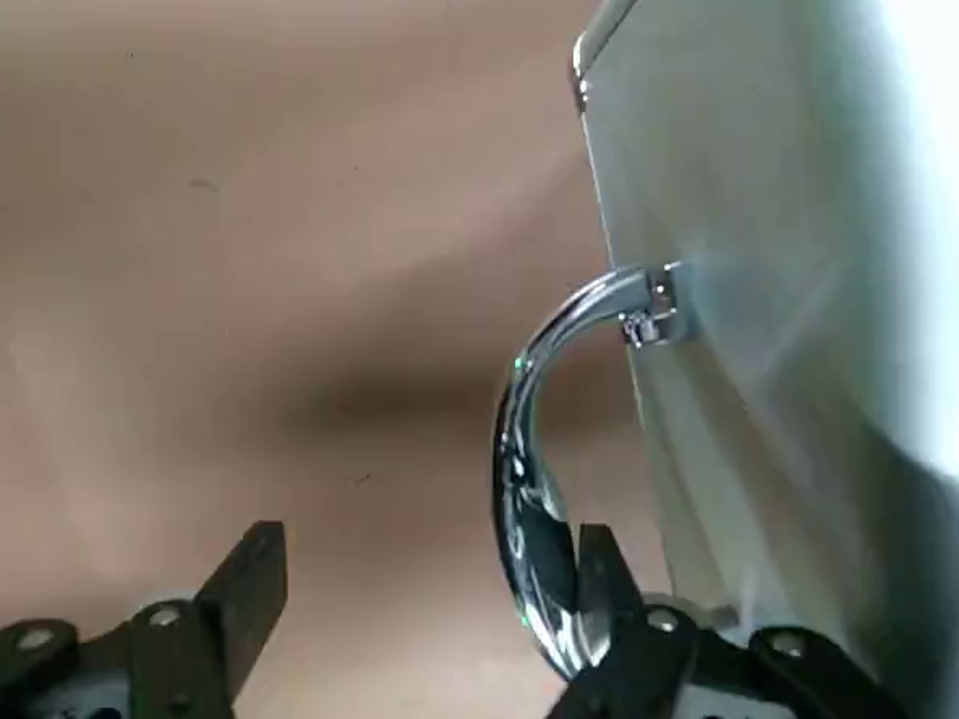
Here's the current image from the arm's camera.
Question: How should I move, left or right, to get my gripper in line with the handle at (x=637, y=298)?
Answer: right

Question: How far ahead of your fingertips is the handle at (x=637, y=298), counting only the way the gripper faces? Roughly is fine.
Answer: ~3 cm

